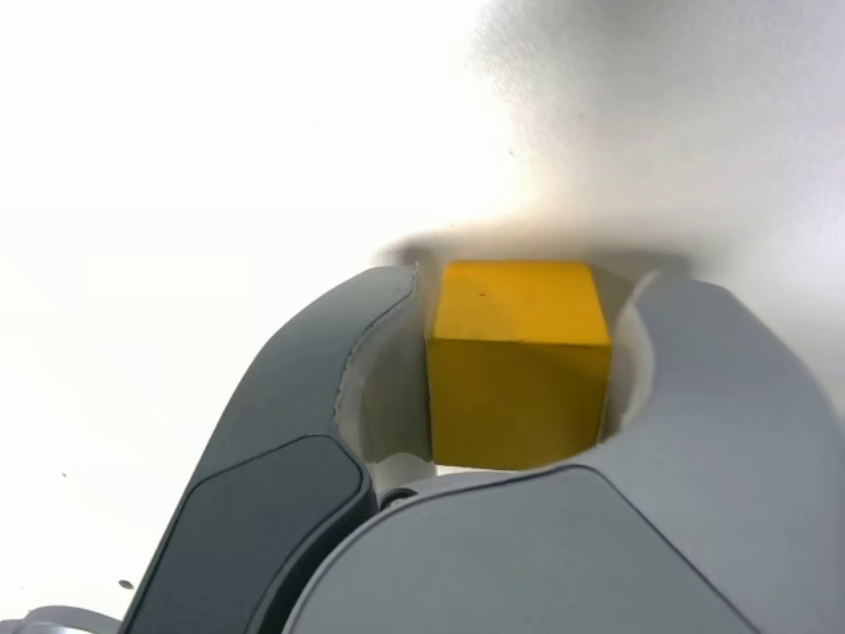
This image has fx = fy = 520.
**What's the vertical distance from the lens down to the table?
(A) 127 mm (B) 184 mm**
A

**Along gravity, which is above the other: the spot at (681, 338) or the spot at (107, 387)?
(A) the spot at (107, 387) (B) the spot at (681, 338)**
B

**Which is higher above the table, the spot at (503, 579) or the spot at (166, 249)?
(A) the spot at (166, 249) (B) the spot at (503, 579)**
B

